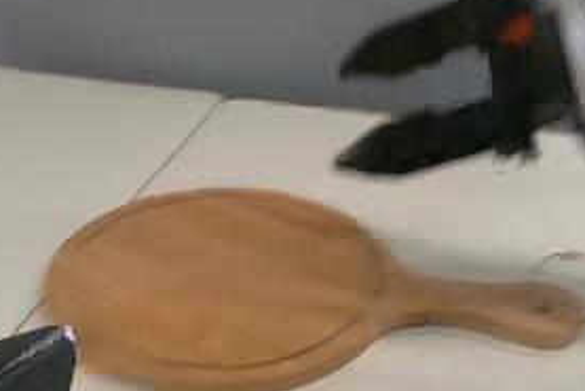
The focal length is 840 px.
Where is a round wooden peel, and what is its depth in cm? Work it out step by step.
Pixel: (212, 292)
Opposite edges: (45, 291), (569, 291)
Size in pixels = 569 - 45 = 524 px
Actual size ~ 28.1 cm
Distance = focal length * actual size / size in pixels = 840 * 28.1 / 524 = 45.0 cm
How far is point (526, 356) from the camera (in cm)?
41.5
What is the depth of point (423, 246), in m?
0.50
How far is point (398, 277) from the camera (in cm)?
46.0
